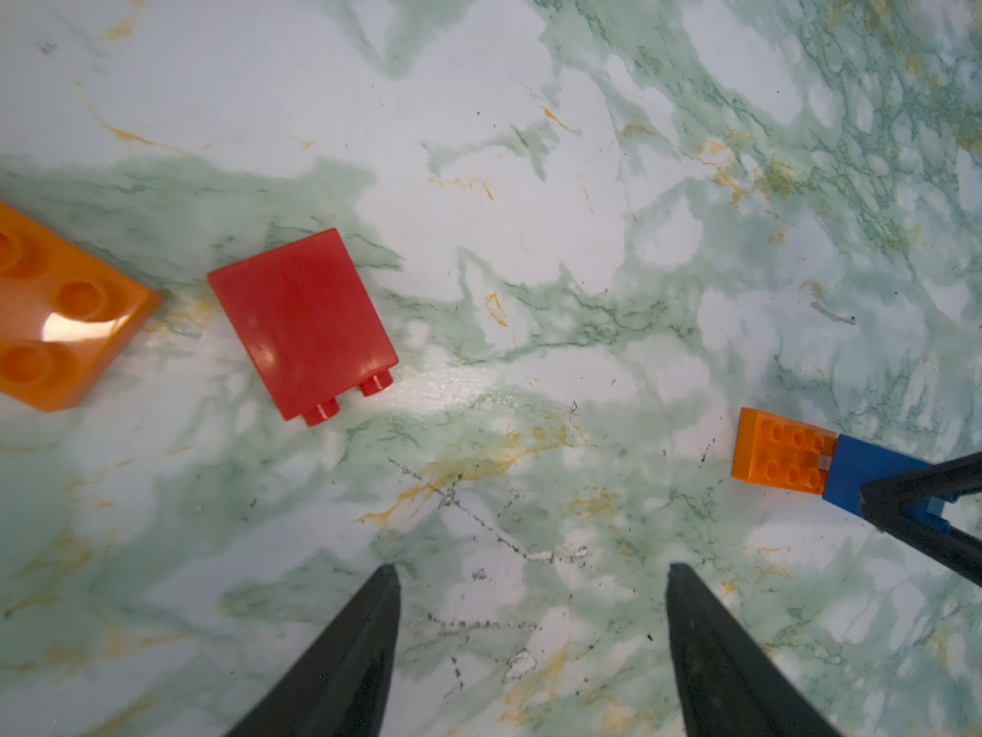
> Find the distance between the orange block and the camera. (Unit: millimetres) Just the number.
199
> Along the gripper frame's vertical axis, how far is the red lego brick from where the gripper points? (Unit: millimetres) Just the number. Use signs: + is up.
45
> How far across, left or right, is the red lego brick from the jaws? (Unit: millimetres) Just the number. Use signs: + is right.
-58
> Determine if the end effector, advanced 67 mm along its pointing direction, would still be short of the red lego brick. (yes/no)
no
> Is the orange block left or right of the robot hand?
right
